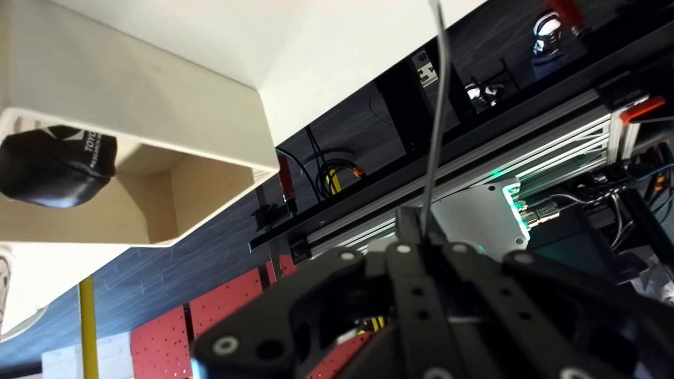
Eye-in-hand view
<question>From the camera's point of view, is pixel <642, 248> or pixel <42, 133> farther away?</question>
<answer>Pixel <642, 248></answer>
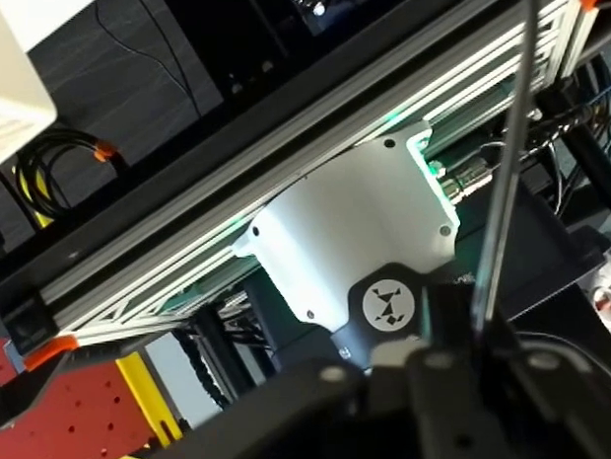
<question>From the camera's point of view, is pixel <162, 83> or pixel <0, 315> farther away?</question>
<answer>Pixel <162, 83></answer>
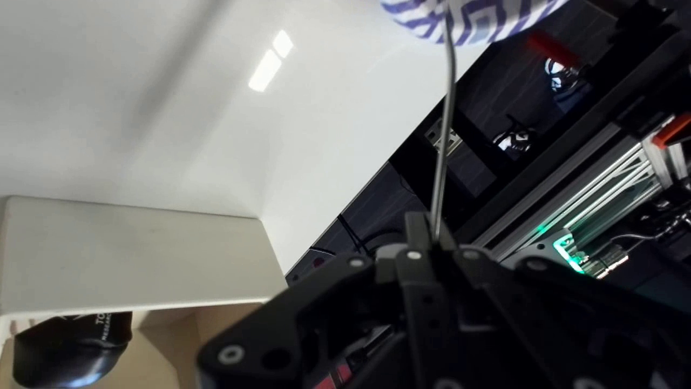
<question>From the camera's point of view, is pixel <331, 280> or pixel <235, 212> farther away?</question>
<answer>Pixel <235, 212></answer>
